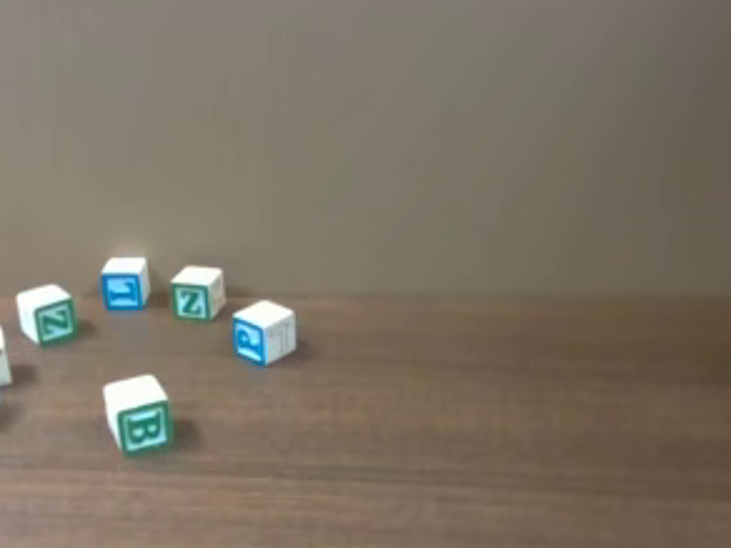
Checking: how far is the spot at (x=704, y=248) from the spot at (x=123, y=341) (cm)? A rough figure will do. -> 43 centimetres.
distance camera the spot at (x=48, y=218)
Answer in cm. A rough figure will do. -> 61 centimetres.
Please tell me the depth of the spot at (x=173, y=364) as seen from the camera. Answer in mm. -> 529 millimetres.
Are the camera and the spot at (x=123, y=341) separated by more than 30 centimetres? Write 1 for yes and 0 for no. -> 1
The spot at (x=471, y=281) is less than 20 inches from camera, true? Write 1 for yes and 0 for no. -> 0
